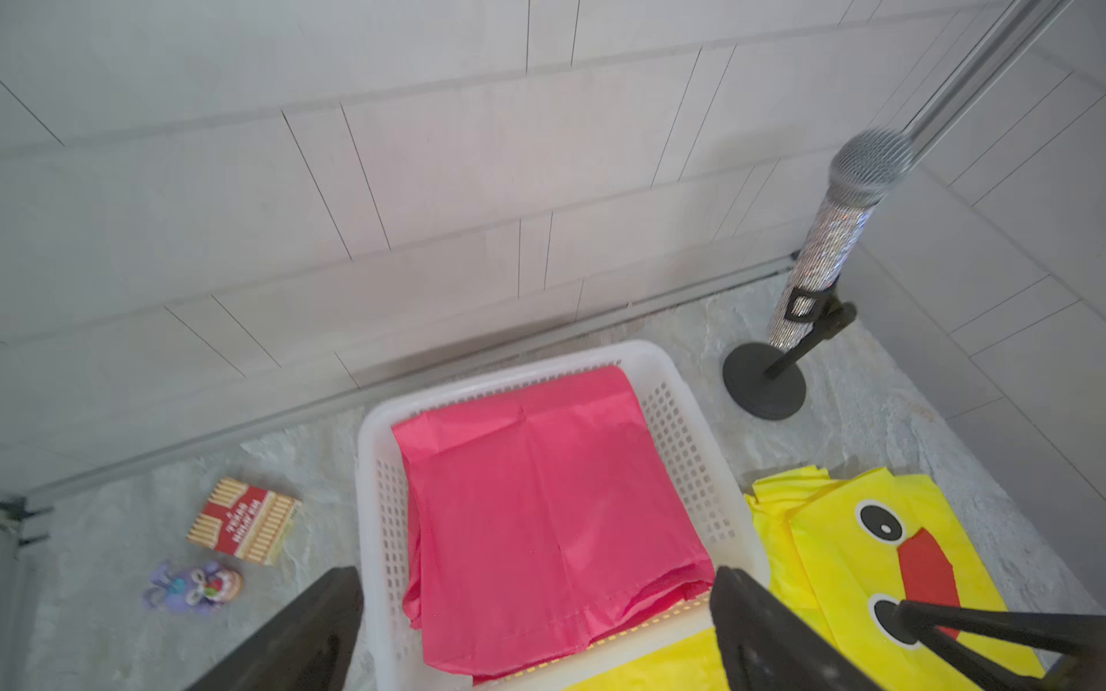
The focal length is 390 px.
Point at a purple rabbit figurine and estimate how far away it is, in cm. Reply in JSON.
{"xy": [193, 588], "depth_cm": 36.1}
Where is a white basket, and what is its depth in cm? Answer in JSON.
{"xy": [685, 442], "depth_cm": 41.6}
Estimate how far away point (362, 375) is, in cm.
50.7
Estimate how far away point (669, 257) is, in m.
0.549
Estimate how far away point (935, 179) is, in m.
0.520
